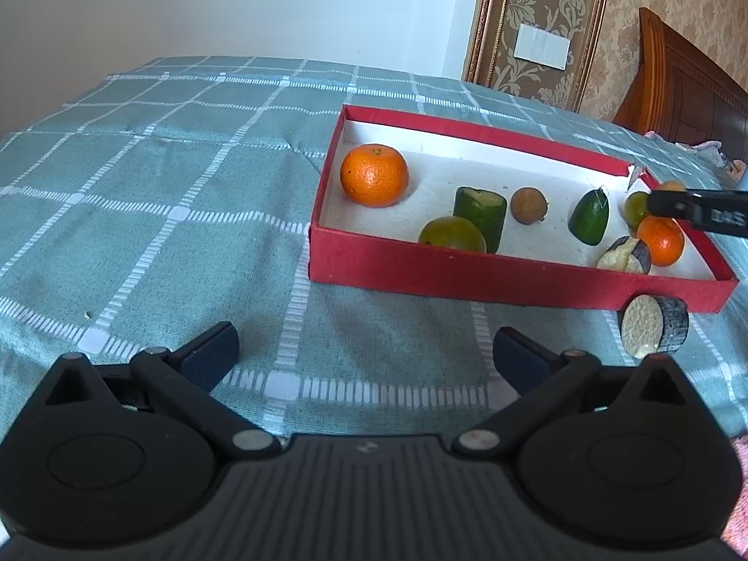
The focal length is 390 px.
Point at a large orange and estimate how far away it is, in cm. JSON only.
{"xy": [372, 172], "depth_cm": 23.2}
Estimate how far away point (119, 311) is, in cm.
15.2
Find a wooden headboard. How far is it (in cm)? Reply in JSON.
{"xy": [680, 95], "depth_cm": 94.2}
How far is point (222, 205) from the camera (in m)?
0.233
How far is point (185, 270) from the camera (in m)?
0.182
